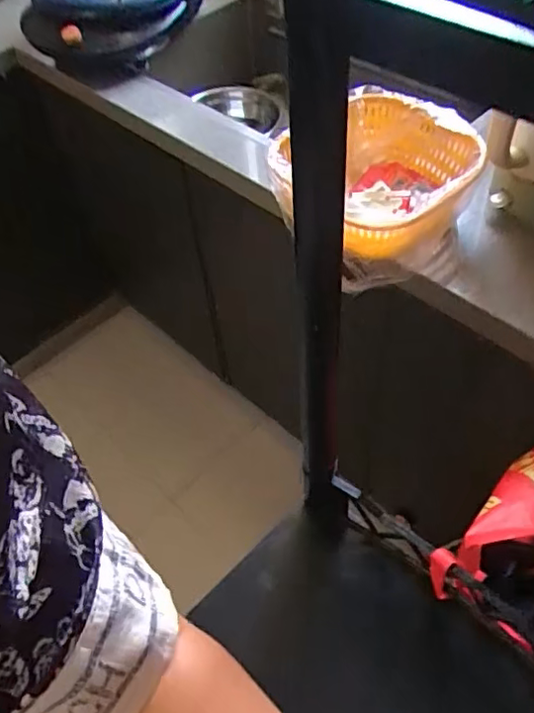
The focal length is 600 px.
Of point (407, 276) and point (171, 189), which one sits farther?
point (171, 189)

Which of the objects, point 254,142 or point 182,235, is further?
point 182,235

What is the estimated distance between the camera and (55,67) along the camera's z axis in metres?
1.094

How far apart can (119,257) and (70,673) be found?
138.4 cm

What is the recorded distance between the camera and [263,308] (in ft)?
4.598

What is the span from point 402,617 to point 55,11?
1.088 meters

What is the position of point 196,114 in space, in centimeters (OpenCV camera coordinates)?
(-11.8, -40.4, 100.0)

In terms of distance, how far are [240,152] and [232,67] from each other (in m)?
0.525

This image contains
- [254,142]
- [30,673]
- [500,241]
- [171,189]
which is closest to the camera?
[30,673]

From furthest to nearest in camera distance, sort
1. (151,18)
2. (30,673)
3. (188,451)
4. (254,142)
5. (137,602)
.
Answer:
(188,451) > (151,18) > (254,142) > (137,602) > (30,673)

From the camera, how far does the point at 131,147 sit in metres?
1.243

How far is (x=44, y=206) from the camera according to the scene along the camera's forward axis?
57.66 inches

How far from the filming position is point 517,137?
0.718m

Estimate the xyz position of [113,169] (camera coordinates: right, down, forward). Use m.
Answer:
(-0.339, -0.411, 1.322)

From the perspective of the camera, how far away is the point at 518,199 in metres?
0.782

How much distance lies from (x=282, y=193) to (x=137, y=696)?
0.612 metres

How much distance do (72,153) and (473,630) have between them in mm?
1242

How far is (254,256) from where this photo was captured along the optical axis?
1266 mm

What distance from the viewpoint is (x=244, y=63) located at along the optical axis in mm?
1301

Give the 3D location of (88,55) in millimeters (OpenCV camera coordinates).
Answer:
(-313, -527, 1053)

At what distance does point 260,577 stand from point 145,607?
257mm

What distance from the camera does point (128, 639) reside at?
0.851ft

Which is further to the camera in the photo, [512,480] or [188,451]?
[188,451]
